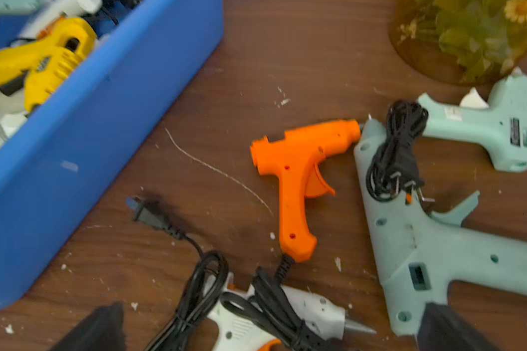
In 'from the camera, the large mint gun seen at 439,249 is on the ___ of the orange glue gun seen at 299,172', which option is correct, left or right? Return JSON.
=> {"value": "right"}
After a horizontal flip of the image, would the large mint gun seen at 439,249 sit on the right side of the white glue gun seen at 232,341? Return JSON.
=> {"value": "no"}
